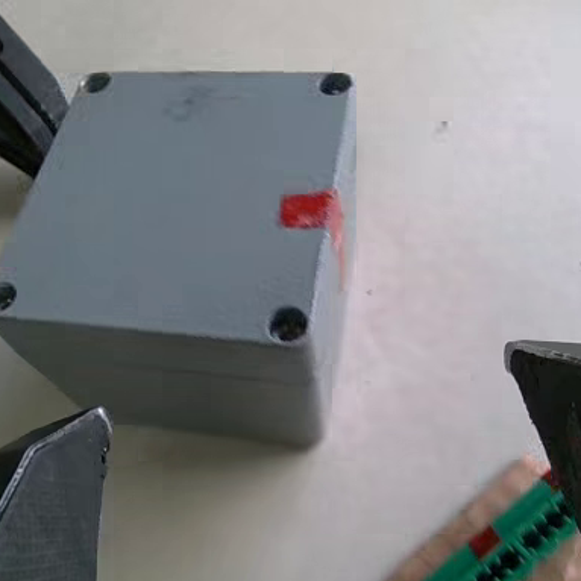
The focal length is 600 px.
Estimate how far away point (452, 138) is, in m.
0.193
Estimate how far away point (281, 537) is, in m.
0.144
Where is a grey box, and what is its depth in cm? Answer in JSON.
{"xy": [170, 276], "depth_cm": 11.8}
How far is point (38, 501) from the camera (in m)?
0.077
